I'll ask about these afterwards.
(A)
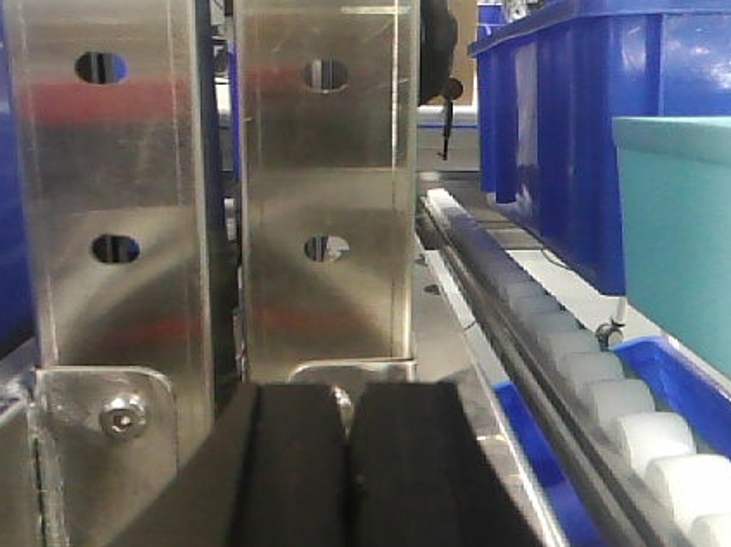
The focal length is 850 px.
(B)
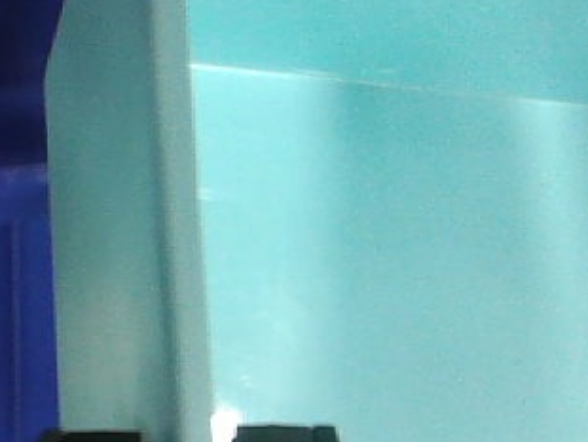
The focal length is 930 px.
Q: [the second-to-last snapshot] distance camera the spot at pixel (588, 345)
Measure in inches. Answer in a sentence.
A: The range from the camera to the spot at pixel (588, 345) is 17.0 inches.
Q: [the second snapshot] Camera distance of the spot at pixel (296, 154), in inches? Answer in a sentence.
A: From where the picture was taken, the spot at pixel (296, 154) is about 9.9 inches away.
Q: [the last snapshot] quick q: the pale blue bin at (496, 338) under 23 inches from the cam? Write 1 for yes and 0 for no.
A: 1
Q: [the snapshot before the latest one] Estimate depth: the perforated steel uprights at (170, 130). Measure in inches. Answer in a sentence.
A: The distance between the lens and the perforated steel uprights at (170, 130) is 8.5 inches.
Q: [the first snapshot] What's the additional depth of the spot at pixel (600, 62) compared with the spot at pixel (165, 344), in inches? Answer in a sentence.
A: The extra depth of the spot at pixel (600, 62) over the spot at pixel (165, 344) is 9.5 inches.
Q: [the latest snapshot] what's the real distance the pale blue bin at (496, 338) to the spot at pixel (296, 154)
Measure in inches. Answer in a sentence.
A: The Euclidean distance from the pale blue bin at (496, 338) to the spot at pixel (296, 154) measures 2.7 inches.
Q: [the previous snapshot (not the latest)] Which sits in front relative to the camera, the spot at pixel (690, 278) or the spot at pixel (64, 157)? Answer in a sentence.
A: In the comparison between the spot at pixel (690, 278) and the spot at pixel (64, 157), the closer to the camera is the spot at pixel (64, 157).
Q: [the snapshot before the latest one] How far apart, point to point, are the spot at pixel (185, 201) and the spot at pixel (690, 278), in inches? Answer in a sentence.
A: The real-world distance between the spot at pixel (185, 201) and the spot at pixel (690, 278) is approximately 9.8 inches.
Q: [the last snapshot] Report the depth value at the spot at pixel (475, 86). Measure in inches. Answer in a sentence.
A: Seen from the camera, the spot at pixel (475, 86) lies at a depth of 10.9 inches.
